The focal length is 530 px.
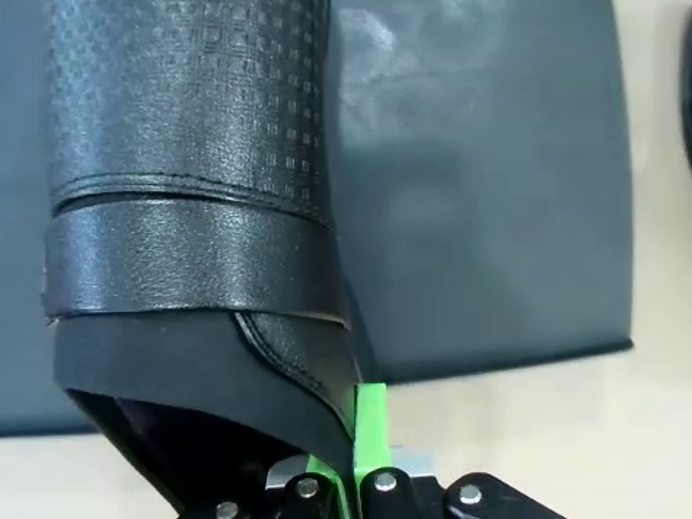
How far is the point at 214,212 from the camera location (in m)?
0.10

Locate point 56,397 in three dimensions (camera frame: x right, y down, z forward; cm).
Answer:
(-16.4, 7.7, 26.1)

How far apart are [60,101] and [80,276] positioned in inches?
1.51

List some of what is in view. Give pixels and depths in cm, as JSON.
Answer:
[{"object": "shoe", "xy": [184, 133], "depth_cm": 9.5}]

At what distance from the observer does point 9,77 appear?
0.719 ft

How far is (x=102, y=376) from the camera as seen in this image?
91 mm

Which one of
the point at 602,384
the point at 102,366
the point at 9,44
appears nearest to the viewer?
the point at 102,366

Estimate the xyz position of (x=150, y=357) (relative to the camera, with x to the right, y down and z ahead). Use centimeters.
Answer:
(-3.6, 1.8, 9.2)

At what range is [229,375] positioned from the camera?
9.7 centimetres

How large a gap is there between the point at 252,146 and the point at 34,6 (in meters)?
0.21

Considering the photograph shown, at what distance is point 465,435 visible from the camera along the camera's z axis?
1.030 ft

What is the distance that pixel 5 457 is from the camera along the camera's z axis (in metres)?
0.33

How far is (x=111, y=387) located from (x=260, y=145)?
5.4cm

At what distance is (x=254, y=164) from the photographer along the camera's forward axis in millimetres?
101

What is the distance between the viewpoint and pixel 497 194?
233 mm

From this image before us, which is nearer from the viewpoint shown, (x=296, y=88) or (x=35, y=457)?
(x=296, y=88)

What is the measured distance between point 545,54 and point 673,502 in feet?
1.05

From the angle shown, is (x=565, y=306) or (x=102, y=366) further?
(x=565, y=306)
